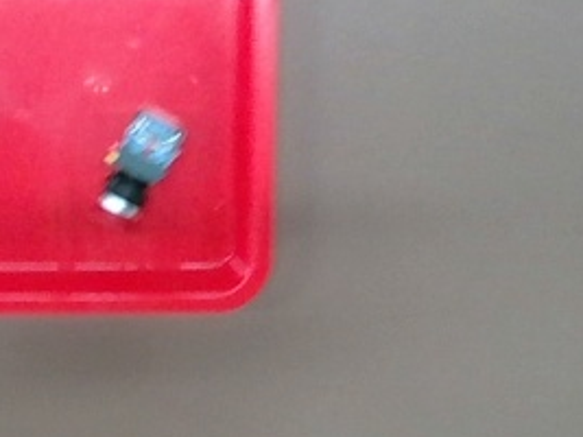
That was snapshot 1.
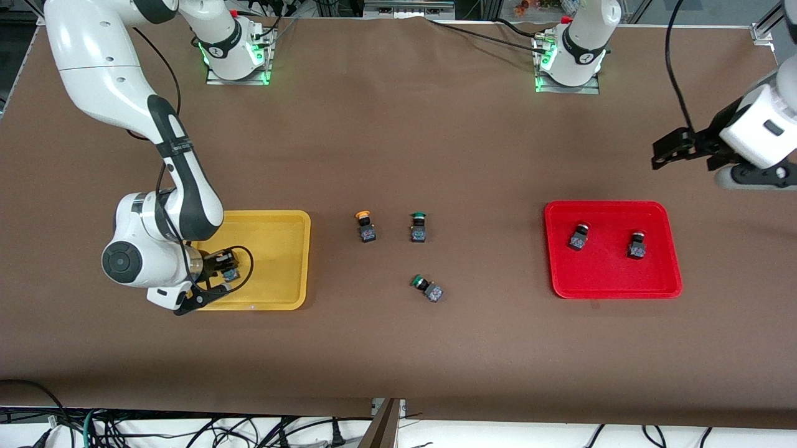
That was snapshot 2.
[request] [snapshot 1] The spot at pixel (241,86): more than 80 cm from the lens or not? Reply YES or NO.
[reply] NO.
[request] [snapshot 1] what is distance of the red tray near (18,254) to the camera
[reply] 56.8 cm.
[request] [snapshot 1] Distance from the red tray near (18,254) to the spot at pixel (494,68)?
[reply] 34.8 cm.
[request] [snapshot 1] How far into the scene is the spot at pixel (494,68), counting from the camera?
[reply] 59.9 cm.
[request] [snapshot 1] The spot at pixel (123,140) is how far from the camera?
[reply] 56.0 cm.
